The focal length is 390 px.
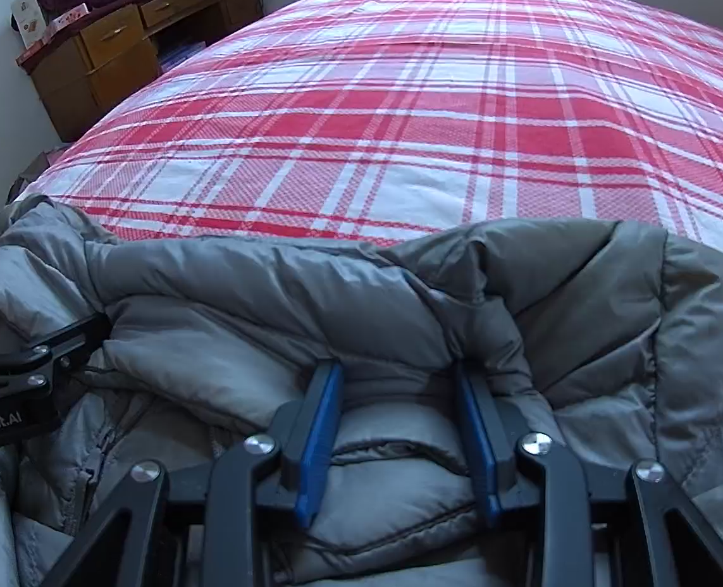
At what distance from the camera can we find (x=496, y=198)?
0.142m

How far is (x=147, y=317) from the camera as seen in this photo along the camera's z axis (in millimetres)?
123

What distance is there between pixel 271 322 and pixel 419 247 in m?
0.050

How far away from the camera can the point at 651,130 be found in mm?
161

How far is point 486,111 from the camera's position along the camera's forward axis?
0.188 m

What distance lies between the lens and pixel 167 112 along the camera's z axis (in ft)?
0.908

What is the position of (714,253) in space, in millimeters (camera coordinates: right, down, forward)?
(114, -11, 86)

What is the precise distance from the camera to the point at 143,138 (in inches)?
9.95

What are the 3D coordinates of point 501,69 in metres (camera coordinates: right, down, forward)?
(0.097, -0.158, 0.227)

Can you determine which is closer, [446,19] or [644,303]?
[644,303]

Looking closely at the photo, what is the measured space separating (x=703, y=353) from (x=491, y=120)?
0.156 meters

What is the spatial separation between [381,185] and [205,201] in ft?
0.288

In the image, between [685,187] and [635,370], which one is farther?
[685,187]

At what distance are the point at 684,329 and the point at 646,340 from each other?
0.013m

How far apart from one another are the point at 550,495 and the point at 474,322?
0.054m

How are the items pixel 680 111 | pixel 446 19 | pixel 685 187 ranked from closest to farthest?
1. pixel 685 187
2. pixel 680 111
3. pixel 446 19

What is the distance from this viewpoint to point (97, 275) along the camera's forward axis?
13.5 cm

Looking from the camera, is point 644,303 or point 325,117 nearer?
point 644,303

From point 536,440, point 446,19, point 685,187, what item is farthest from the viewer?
point 446,19

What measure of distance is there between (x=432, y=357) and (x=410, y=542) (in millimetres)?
52

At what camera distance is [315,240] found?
0.132 m

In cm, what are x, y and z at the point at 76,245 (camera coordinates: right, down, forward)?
(-13.3, -2.0, 14.3)

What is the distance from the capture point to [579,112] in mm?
178
